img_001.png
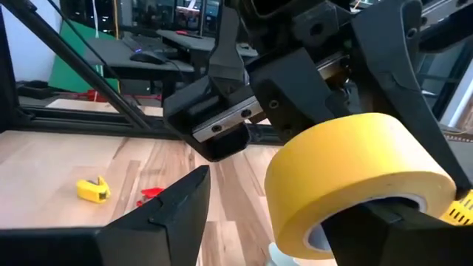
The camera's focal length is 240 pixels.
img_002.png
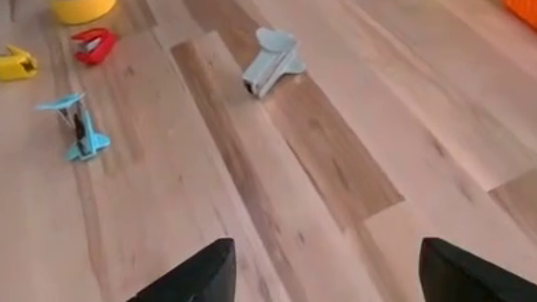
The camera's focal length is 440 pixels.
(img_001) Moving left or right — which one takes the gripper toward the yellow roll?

Right

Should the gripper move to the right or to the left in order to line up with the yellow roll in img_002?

Left

